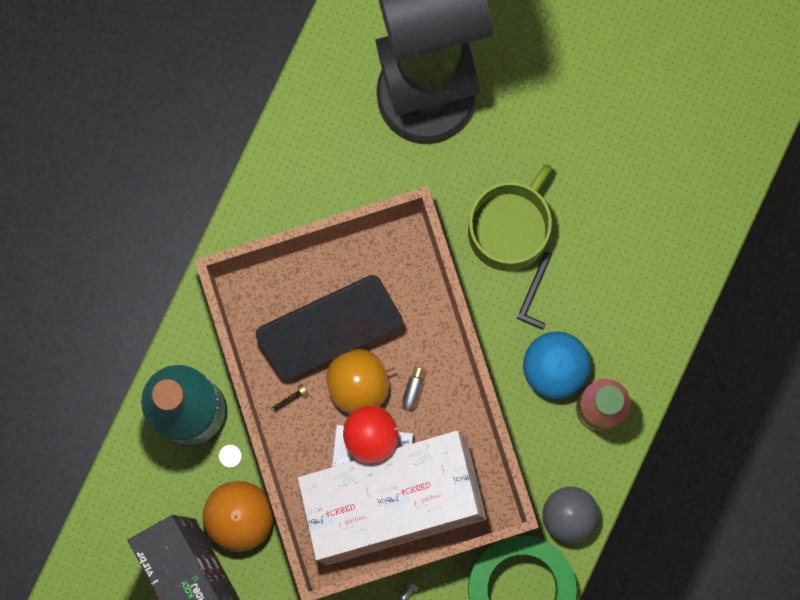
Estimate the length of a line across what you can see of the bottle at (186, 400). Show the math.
Real size ≈ 7.2 cm
Edges: (169, 437), (200, 373)
Size in the image = √((200 − 169)² + (437 − 373)²) = 71 px
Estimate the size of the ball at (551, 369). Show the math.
Real size ≈ 7.2 cm
Edges: (533, 388), (580, 341)
Size in the image = √((580 − 533)² + (388 − 341)²) = 66 px
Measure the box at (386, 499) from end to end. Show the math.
Real size ≈ 18.8 cm
Edges: (307, 522), (475, 474)
Size in the image = √((475 − 307)² + (522 − 474)²) = 175 px
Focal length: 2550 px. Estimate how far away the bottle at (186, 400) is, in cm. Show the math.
Distance from the camera = focal length × real size / size in the image = 2550 × 7.2 / 71 = 258.6 cm
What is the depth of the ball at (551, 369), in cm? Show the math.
Distance from the camera = focal length × real size / size in the image = 2550 × 7.2 / 66 = 278.2 cm
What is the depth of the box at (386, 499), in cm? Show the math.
Distance from the camera = focal length × real size / size in the image = 2550 × 18.8 / 175 = 273.9 cm
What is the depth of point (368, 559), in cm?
278.6
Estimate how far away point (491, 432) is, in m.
2.799
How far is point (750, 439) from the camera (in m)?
3.478
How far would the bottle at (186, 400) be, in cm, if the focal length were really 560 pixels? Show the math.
Distance from the camera = focal length × real size / size in the image = 560 × 7.2 / 71 = 56.8 cm
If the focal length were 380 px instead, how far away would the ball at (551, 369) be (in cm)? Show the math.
Distance from the camera = focal length × real size / size in the image = 380 × 7.2 / 66 = 41.5 cm
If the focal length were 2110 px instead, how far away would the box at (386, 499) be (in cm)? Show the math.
Distance from the camera = focal length × real size / size in the image = 2110 × 18.8 / 175 = 226.7 cm
